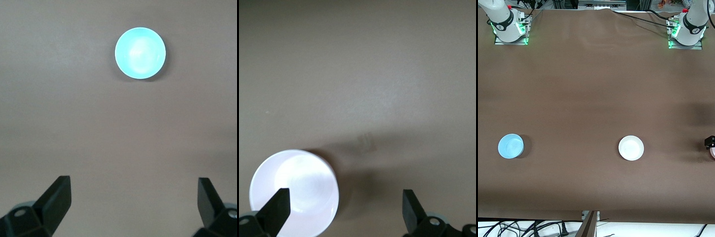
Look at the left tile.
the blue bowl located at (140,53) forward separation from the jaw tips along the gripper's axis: 401 mm
